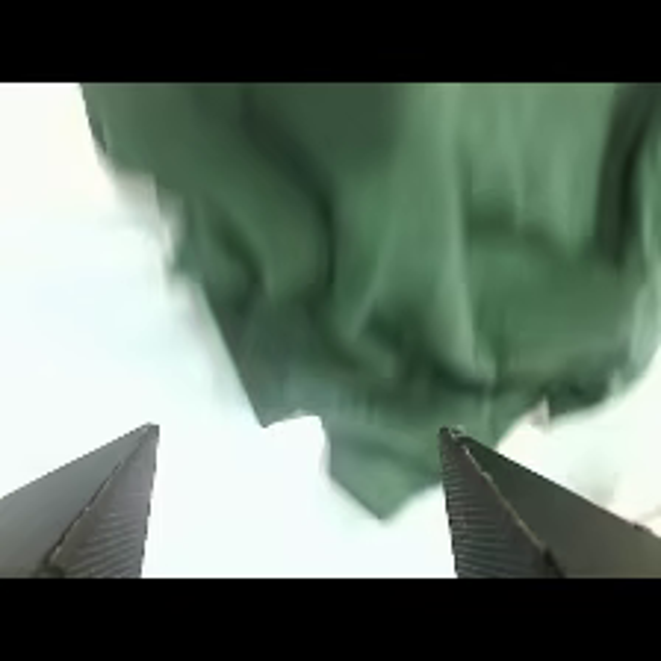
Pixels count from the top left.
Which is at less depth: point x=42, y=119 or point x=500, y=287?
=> point x=42, y=119
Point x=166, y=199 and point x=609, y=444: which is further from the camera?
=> point x=609, y=444
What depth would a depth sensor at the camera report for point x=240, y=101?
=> 11.1 inches
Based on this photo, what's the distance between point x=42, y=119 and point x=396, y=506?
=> 11.4 inches
